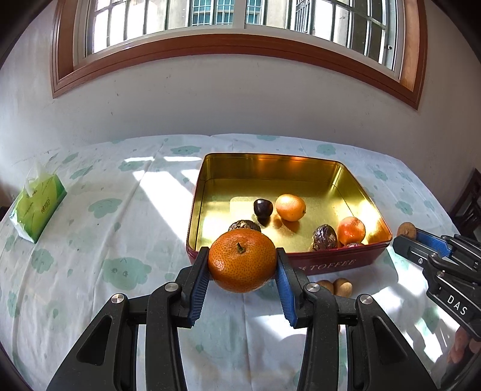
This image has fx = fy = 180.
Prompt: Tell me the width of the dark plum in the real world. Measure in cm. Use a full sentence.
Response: For the dark plum, the width is 2.5 cm.

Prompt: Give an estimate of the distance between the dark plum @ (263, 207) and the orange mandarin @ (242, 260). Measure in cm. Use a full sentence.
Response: The estimated distance from the orange mandarin to the dark plum is 14.6 cm.

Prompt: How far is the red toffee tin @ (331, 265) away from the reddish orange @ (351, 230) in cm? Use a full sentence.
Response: The reddish orange lies at a distance from the red toffee tin of about 5.9 cm.

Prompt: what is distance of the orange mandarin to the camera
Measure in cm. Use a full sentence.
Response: The depth of the orange mandarin is 9.4 cm.

